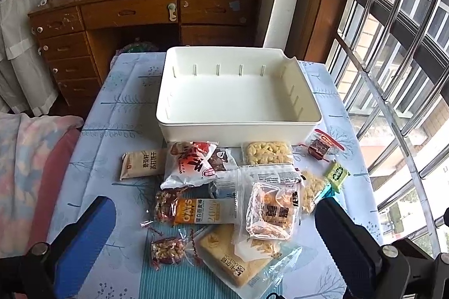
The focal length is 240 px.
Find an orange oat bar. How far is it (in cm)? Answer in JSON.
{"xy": [203, 212], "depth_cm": 36.4}
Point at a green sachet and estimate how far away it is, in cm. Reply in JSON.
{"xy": [338, 174], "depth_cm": 42.7}
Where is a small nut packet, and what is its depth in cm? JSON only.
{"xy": [168, 251], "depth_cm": 32.4}
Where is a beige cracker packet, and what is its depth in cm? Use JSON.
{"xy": [143, 165], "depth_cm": 41.9}
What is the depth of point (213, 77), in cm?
60.7
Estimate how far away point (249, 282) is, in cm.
30.8
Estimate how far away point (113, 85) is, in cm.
58.6
